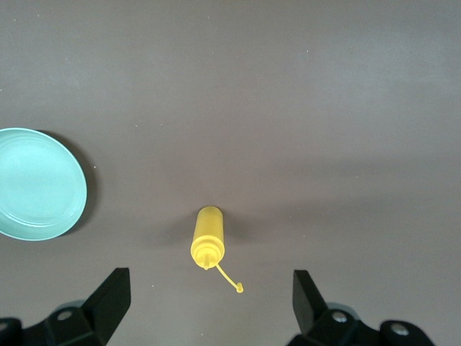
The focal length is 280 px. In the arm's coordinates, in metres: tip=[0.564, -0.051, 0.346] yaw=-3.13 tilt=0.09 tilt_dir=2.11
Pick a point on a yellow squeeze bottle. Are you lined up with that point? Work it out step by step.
Yellow squeeze bottle: at (207, 249)
Going straight down, the gripper lands at: (215, 170)
Offset right in the picture ~ -0.013 m
Offset up in the picture ~ -0.082 m
Picture right, in the arm's axes = (cos(yaw), sin(yaw)) = (cos(-3.13), sin(-3.13)) = (-1.000, -0.012)
Picture up, in the arm's axes = (-sin(yaw), cos(yaw)) = (0.012, -1.000)
Move = offset right * picture right + offset up * picture up = -0.013 * (-1.000, -0.012) + (-0.082) * (0.012, -1.000) = (0.012, 0.082) m
New position = tip + move = (0.564, -0.051) + (0.012, 0.082) = (0.576, 0.031) m
Distance to move = sqrt(0.012**2 + 0.082**2) = 0.083 m
Lined up (within 0.02 m)? 0.083 >= 0.02, so no
